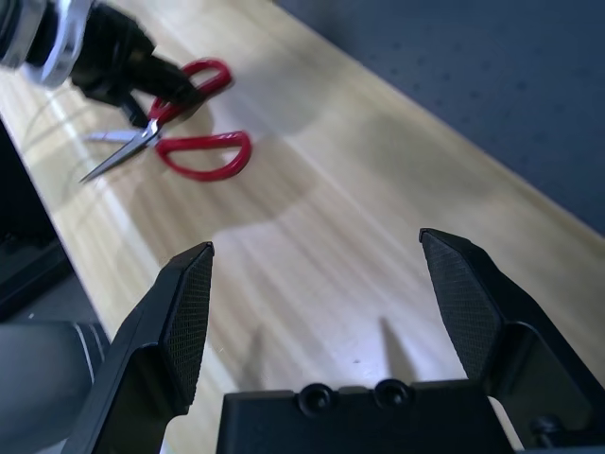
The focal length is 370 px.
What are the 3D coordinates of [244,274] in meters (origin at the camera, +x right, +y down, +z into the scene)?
(-0.036, 0.032, 0.257)

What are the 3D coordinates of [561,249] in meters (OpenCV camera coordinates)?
(0.166, 0.013, 0.231)

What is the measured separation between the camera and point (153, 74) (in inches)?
10.75

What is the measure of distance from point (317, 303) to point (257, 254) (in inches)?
2.13

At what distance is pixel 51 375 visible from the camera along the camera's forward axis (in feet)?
0.831

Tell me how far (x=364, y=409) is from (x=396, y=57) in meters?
0.272

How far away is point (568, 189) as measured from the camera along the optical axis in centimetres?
22.6

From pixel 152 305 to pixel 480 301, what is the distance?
79 mm

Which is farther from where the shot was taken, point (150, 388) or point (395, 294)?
point (395, 294)

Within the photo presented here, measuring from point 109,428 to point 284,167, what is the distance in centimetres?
23.7

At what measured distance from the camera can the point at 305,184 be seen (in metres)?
0.277

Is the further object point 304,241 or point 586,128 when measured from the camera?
point 304,241

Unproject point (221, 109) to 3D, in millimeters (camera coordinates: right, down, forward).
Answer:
(-65, -102, 319)

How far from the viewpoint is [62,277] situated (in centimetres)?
84.3

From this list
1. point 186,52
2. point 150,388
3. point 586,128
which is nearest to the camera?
point 150,388

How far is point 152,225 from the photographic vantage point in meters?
0.285

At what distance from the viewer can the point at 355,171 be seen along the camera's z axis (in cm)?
27.5

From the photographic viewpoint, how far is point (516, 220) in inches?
9.53

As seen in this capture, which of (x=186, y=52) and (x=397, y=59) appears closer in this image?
(x=397, y=59)

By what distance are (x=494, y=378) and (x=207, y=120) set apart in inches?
11.42

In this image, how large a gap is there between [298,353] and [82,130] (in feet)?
0.904

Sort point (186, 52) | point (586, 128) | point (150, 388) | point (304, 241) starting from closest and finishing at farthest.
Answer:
point (150, 388), point (586, 128), point (304, 241), point (186, 52)

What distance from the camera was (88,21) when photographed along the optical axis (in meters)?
0.226
